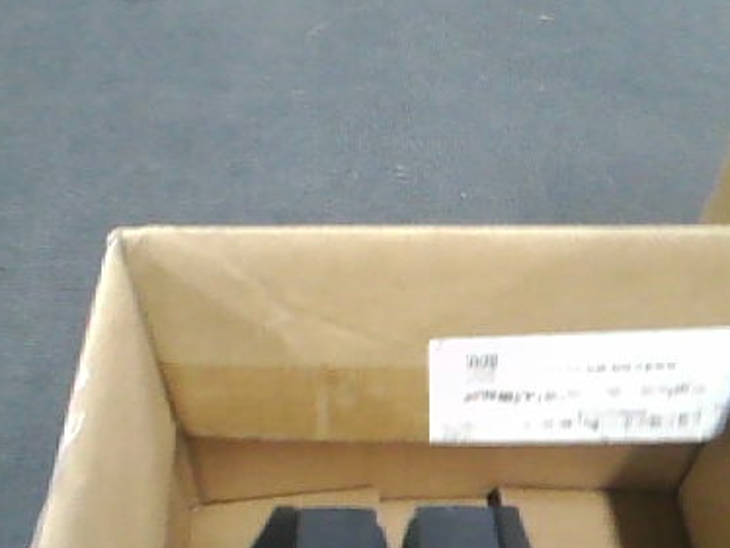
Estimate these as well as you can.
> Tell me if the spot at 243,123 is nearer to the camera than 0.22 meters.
no
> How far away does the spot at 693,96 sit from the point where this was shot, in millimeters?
575 millimeters
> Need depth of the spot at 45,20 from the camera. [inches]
24.9 inches
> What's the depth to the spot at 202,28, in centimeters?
61.4 centimeters
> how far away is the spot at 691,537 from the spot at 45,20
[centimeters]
50.3 centimeters
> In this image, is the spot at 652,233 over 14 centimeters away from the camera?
yes
